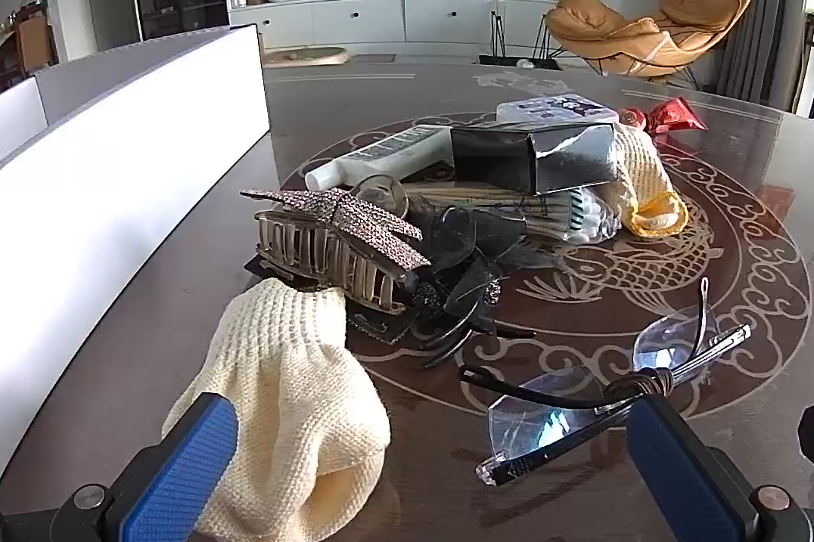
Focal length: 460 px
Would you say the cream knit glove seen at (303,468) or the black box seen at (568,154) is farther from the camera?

black box

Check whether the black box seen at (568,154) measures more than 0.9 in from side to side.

yes

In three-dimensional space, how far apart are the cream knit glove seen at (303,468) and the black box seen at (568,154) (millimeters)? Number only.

198

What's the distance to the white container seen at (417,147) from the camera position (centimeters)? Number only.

30.4

